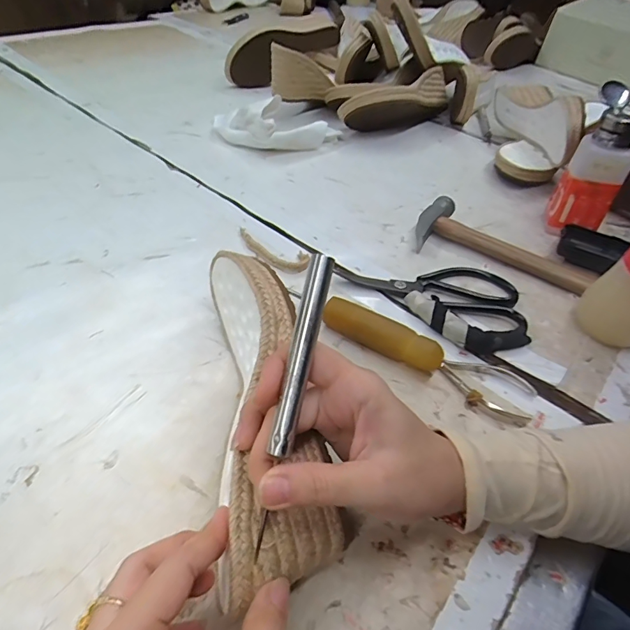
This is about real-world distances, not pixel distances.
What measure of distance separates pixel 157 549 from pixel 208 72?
86.5 cm

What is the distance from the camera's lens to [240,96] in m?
0.760

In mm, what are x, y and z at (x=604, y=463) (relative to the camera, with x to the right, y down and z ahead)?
(172, 88, 257)

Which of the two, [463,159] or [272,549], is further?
[463,159]

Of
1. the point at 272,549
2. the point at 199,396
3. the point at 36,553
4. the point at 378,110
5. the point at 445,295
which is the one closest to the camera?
the point at 272,549

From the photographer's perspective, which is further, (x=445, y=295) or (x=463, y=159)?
(x=463, y=159)

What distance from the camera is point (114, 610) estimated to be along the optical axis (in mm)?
176

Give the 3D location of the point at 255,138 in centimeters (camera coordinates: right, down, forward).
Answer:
(-8.3, -24.8, 60.6)

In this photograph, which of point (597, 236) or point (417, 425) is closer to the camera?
point (417, 425)

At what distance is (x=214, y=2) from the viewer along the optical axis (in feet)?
3.767

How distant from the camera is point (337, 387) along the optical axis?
0.217 meters

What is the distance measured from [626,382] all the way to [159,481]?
38.0 cm

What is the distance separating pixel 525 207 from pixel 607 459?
398mm

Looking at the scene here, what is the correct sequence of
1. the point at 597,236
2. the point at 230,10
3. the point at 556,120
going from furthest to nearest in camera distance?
the point at 230,10, the point at 556,120, the point at 597,236

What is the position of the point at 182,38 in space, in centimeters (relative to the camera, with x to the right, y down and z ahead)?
(-29.4, -61.4, 96.2)

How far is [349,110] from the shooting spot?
0.634 meters

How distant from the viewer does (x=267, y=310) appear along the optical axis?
0.910 ft

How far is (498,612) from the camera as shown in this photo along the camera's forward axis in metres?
0.241

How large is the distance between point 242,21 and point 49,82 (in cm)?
56.2

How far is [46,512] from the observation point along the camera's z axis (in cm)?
25.4

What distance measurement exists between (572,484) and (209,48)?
105.1 cm

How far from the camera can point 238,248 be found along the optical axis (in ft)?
1.477

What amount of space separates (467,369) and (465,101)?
20.09 inches
